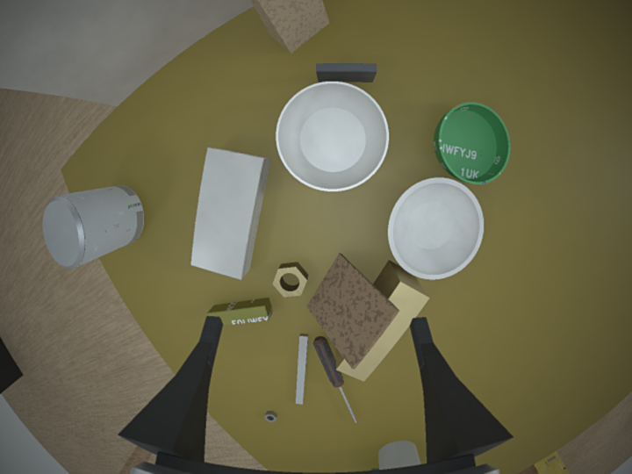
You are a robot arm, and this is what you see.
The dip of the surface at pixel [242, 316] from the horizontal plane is 0°.
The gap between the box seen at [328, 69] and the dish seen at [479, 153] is 8 centimeters.
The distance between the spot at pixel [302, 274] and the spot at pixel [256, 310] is 6 centimeters.
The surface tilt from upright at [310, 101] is 25°.
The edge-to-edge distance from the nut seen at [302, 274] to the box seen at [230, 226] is 3 centimeters.
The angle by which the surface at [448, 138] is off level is 0°.
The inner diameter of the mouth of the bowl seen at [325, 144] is 9 centimeters.
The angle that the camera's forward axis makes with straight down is 14°.
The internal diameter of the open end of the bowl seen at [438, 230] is 9 centimeters.
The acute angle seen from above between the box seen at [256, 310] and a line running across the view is 12°.
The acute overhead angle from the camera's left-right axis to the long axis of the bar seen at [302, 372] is 86°.
